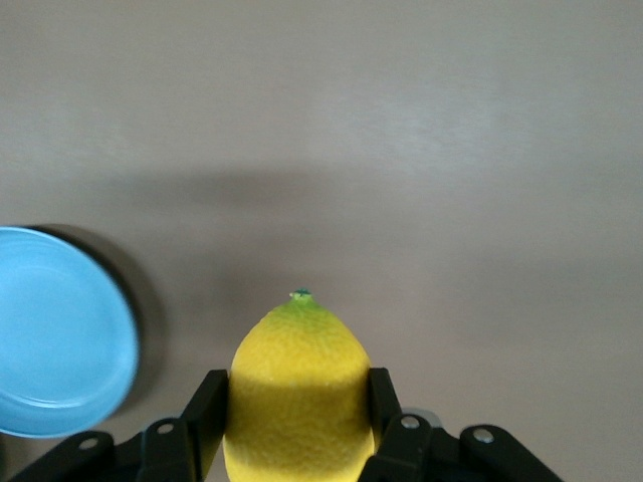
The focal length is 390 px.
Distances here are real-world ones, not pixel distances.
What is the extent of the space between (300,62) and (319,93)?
2.8 centimetres

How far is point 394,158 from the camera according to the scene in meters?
0.315

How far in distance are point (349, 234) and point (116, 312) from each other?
0.694 ft

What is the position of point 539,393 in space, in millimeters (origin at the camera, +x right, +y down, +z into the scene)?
(196, 138, 352)

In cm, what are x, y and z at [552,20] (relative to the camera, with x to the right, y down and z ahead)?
(17.2, -16.8, 29.1)

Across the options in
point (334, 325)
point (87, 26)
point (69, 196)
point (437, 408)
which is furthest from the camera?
point (437, 408)

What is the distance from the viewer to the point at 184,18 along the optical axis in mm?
299

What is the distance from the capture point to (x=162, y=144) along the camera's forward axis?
319 millimetres

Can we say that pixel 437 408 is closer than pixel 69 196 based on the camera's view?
No

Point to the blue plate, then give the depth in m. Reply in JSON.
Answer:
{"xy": [60, 331], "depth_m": 0.344}

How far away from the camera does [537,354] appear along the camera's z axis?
0.345 m

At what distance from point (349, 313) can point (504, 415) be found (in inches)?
6.91

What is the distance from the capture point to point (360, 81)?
30.4 centimetres

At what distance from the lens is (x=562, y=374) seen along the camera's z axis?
1.140ft

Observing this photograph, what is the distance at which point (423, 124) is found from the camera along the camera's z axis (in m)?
0.309

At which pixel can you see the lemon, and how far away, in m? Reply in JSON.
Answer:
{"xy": [298, 387], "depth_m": 0.125}

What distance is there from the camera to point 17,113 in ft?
1.042

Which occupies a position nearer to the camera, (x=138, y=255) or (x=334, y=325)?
(x=334, y=325)

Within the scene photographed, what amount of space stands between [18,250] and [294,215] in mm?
238
